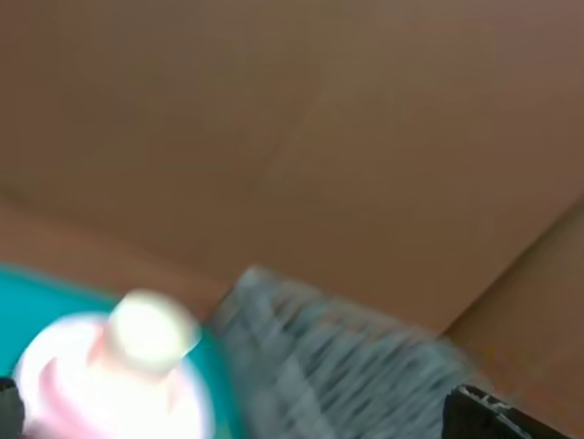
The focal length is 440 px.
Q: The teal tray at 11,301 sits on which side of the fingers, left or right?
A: I'm going with left.
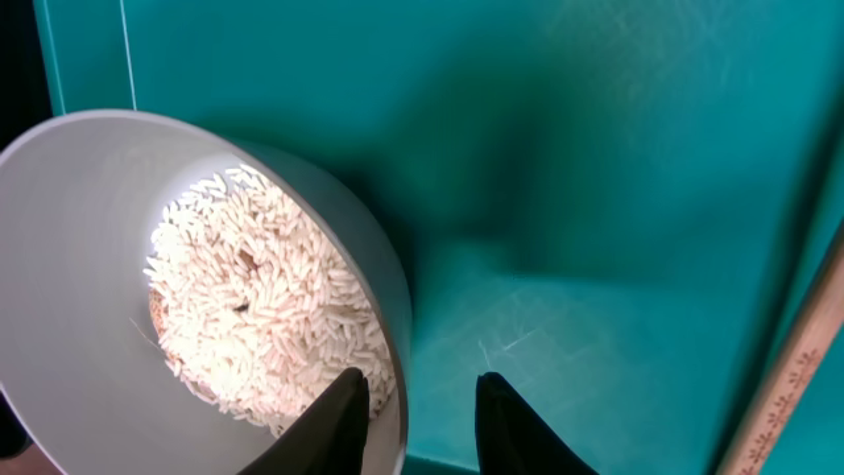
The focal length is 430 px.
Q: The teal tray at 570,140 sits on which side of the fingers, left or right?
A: I'm going with right.
